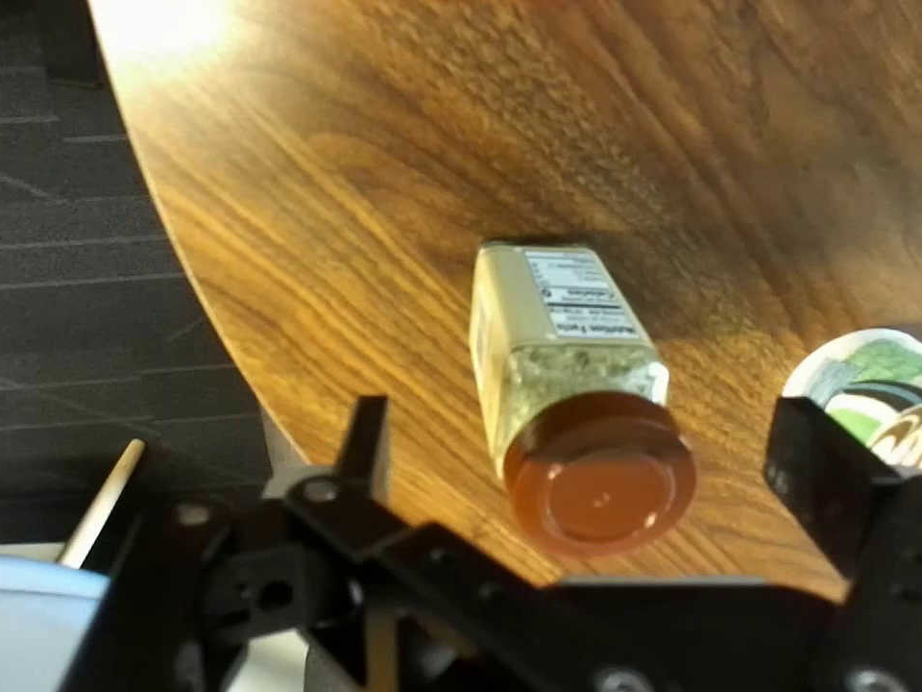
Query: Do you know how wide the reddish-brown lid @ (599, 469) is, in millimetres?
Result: 42
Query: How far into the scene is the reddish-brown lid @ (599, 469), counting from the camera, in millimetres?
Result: 159
